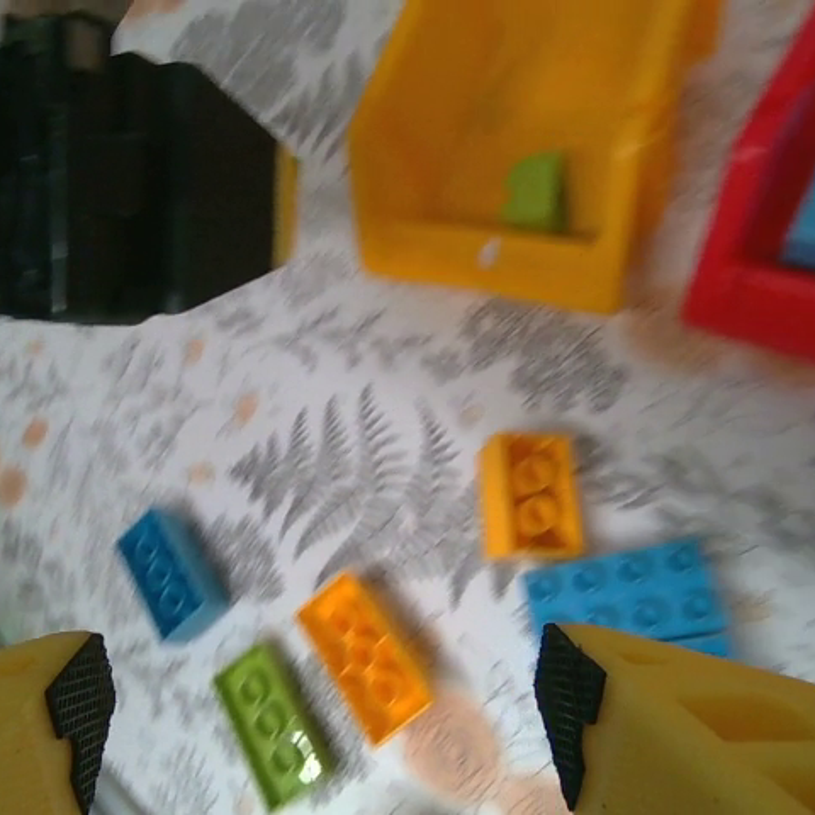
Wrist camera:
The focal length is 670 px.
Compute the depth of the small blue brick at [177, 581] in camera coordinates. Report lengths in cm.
It's roughly 32.9 centimeters from the lens.

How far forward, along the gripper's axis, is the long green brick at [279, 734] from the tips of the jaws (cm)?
13.2 centimeters forward.

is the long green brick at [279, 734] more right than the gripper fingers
no

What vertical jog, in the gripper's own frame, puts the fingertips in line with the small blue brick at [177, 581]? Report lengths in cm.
Shift 14.6 centimeters down.

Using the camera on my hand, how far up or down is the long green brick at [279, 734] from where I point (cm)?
Moving 18.0 centimeters down aligns it.

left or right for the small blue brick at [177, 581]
Left, as far as I can tell.

